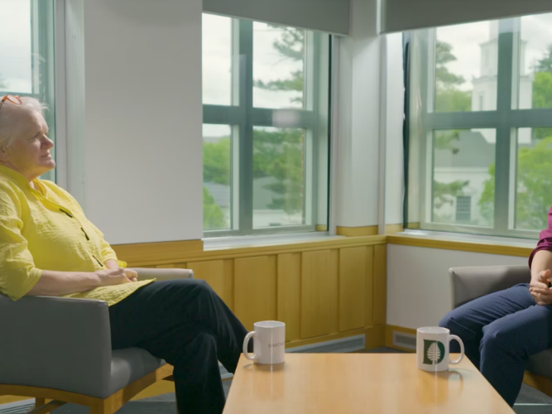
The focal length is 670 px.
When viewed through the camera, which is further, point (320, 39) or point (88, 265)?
point (320, 39)

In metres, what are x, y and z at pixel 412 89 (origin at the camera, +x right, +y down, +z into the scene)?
(0.83, -0.71, 4.01)

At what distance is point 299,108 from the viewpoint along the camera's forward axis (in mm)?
3823

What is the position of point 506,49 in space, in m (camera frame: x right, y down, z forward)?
(1.25, -0.86, 3.57)

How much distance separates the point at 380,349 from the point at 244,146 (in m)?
1.44

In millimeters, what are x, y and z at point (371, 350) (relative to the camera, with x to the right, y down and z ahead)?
(559, 843, 3904)

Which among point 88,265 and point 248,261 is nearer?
point 88,265

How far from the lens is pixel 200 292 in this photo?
216 cm

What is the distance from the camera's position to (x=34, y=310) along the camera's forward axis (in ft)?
6.28

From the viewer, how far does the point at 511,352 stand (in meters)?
2.08

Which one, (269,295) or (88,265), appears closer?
(88,265)

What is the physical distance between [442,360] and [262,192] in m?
2.09

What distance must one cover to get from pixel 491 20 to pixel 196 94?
1.64 metres

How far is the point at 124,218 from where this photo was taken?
2.95 m

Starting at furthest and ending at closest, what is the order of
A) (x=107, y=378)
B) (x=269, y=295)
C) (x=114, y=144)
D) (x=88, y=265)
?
1. (x=269, y=295)
2. (x=114, y=144)
3. (x=88, y=265)
4. (x=107, y=378)

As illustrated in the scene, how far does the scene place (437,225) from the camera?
3.94 meters

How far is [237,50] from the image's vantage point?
3539 millimetres

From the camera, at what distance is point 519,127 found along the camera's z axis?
355cm

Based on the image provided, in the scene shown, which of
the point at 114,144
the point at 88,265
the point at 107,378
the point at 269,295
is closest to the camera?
the point at 107,378

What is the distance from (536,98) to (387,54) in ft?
2.99

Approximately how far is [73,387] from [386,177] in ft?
8.24

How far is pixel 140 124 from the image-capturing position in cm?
298

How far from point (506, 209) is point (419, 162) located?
63cm
